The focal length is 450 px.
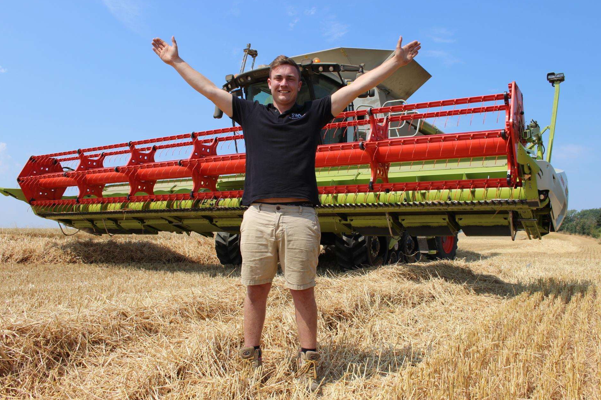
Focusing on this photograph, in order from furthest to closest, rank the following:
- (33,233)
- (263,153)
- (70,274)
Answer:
(33,233), (70,274), (263,153)

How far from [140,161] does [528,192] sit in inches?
178

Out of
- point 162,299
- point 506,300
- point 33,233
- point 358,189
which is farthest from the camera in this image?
point 33,233

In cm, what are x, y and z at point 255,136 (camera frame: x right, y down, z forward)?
(-21, -29, 208)

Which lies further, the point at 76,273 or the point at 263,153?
the point at 76,273

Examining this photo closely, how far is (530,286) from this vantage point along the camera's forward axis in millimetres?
4499

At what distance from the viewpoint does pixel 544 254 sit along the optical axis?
1180 centimetres

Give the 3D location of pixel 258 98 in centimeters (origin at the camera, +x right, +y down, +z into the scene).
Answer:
(-59, -142, 634)

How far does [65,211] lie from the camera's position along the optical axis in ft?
20.9

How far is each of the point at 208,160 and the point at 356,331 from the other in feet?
10.1

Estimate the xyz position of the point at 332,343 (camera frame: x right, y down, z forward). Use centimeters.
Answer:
(17, 77, 244)

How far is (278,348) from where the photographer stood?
7.57 ft

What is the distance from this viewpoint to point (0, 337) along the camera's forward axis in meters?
2.22

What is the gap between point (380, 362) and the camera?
2.23 metres

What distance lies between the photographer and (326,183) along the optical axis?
502 centimetres

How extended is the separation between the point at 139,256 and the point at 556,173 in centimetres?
581

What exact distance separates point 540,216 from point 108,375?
389 centimetres

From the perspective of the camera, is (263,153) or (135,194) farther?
(135,194)

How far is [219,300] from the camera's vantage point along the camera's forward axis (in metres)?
3.19

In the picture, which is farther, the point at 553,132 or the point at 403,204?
the point at 553,132

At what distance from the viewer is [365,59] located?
778 centimetres

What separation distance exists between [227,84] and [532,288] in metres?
4.58

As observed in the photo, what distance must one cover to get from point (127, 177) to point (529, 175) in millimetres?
4503
